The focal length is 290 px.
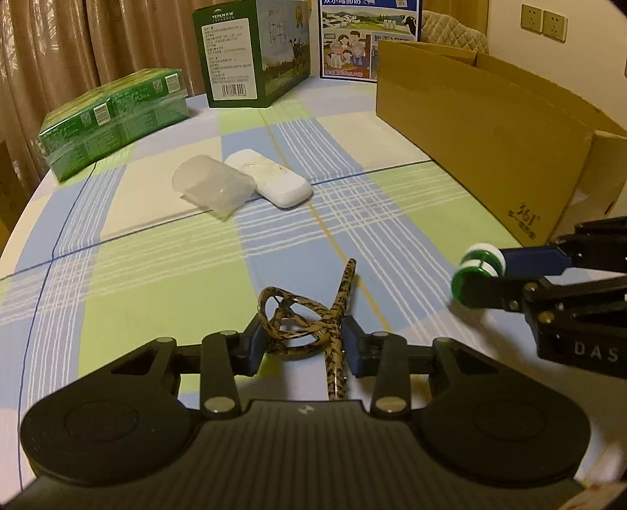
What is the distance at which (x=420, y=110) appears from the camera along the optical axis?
313 mm

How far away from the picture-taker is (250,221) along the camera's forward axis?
25.5 centimetres

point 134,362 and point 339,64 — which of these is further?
point 339,64

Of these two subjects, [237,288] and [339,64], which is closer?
[237,288]

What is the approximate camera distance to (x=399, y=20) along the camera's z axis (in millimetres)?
450

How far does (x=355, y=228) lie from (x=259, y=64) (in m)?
0.35

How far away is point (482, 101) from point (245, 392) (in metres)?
0.30

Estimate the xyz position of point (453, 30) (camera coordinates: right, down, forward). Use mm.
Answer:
(416, -621, 575)

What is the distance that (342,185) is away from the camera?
11.39 inches

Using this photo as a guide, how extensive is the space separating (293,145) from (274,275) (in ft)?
0.69

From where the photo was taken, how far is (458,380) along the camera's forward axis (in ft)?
0.21

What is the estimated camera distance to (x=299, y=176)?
0.28m

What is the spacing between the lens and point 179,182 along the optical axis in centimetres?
27.6

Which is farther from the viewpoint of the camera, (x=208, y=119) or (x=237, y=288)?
(x=208, y=119)

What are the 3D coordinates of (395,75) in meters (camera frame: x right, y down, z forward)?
(0.122, -0.236, 0.333)

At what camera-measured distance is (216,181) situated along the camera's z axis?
0.27m

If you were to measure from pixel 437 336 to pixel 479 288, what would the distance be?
4.4cm
